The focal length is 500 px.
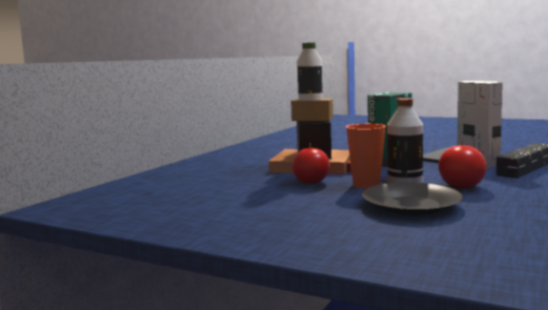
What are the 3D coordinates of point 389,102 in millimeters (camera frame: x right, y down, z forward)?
(251, -114, 1078)

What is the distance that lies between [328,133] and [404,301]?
1.880 ft

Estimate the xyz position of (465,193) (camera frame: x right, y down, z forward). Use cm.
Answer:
(34.1, 6.8, 88.2)

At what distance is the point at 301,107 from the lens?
110.7 centimetres

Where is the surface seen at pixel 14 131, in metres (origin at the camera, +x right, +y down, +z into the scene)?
(-0.451, -0.042, 0.897)

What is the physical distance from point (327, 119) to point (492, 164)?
0.367m

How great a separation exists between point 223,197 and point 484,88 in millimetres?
589

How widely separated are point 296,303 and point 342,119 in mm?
727

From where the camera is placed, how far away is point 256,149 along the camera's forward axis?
1399 mm

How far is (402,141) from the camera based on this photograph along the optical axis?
934 mm

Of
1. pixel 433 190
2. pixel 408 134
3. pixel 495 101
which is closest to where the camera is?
pixel 433 190

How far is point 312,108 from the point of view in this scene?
110.0 centimetres

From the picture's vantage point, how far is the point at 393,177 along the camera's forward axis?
3.152 feet

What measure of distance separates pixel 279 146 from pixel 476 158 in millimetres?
652

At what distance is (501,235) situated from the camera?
26.60 inches

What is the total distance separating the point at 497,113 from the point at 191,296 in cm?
89.0

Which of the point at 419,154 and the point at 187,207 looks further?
the point at 419,154

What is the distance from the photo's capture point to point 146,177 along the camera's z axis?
3.646 feet

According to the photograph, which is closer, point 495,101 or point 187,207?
point 187,207

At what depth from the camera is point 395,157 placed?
948 millimetres

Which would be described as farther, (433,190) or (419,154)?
(419,154)

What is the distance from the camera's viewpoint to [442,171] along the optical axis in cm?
90.3

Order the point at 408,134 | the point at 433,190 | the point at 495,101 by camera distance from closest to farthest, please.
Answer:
1. the point at 433,190
2. the point at 408,134
3. the point at 495,101
